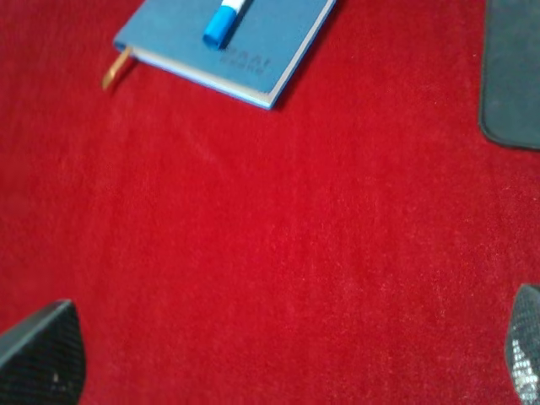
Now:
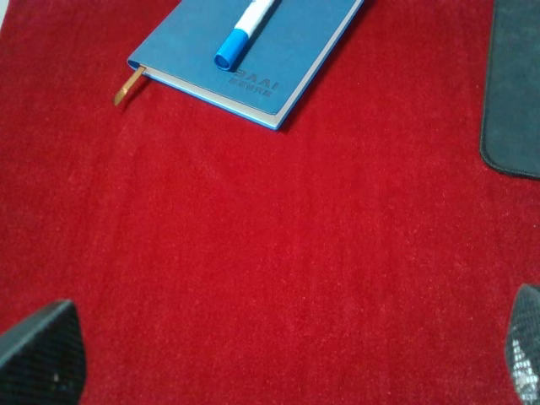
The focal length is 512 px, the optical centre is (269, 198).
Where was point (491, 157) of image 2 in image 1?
[490, 129]
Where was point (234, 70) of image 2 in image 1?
[224, 48]
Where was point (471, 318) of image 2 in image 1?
[471, 294]
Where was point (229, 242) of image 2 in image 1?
[226, 225]
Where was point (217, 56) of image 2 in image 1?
[205, 35]
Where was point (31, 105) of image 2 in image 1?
[18, 91]
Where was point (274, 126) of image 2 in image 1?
[268, 105]
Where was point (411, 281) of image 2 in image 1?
[410, 259]
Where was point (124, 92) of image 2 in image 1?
[112, 75]
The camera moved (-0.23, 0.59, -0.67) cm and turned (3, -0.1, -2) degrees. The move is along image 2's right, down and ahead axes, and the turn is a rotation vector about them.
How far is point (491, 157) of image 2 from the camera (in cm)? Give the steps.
Same point in image 1: (490, 129)
Lens distortion: small
Without the rotation = (490, 129) rotated by (-3, 0.1, 2) degrees = (492, 164)
Parallax in y = 164 - 157 = 7 px, too small to triangulate
Depth by eye ≈ 42.5 cm
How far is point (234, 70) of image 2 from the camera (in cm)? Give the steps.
Same point in image 1: (224, 48)
Lens distortion: small
Without the rotation = (224, 48) rotated by (-3, 0.1, 2) degrees = (230, 75)
Parallax in y = 75 - 70 = 5 px, too small to triangulate
Depth by eye ≈ 46.7 cm
